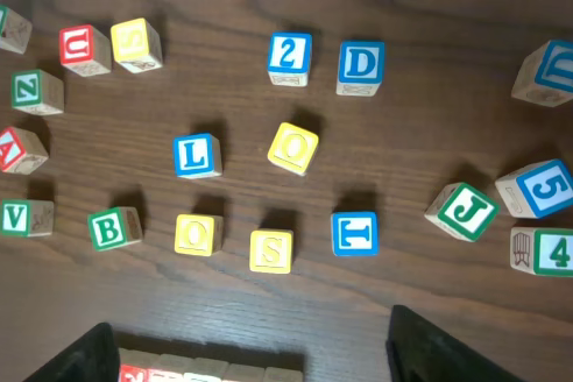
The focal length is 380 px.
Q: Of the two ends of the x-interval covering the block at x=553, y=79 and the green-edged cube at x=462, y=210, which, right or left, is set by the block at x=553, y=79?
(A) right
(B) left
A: (A) right
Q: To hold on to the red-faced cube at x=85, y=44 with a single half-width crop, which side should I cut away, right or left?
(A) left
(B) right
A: (B) right
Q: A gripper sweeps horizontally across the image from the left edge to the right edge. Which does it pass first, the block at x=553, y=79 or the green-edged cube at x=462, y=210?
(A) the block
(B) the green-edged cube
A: (B) the green-edged cube
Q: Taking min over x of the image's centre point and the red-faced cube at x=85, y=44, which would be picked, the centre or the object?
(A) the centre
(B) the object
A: (B) the object
